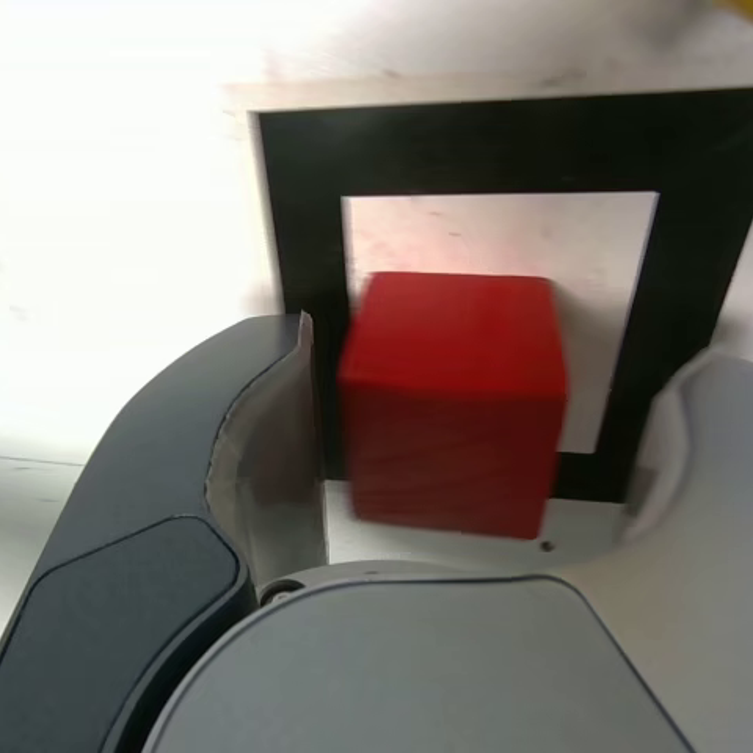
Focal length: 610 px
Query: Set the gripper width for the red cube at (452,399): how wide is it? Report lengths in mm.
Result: Side to side, the width of the red cube at (452,399) is about 39 mm.
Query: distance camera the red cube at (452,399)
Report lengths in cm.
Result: Looking through the camera, the red cube at (452,399) is about 10.9 cm away.
